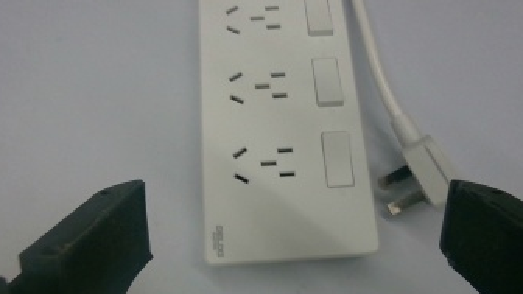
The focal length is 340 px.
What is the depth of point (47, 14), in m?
0.230
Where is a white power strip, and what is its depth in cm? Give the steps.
Pixel: (288, 210)
Edges: (203, 126), (360, 120)
Size in pixels = √((360 − 203)² + (126 − 120)²) = 157 px
Actual size ≈ 8.3 cm
Distance from the camera = focal length × actual size ÷ size in pixels = 340 × 8.3 ÷ 157 = 18.0 cm
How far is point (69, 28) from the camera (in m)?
0.227
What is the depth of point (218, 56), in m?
0.192
